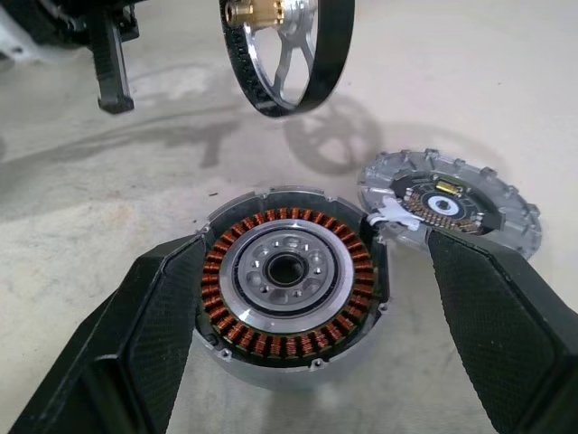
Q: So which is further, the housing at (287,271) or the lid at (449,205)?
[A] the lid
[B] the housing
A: A
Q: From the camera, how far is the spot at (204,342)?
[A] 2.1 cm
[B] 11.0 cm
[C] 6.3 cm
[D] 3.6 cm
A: B
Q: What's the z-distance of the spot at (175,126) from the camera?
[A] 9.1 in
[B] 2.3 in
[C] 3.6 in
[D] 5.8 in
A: A
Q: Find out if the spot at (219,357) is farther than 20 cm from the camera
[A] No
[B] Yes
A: A
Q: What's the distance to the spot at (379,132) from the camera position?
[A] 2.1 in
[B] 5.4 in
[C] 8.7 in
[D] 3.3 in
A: C
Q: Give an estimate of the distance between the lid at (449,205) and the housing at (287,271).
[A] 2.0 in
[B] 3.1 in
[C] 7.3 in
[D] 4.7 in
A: B
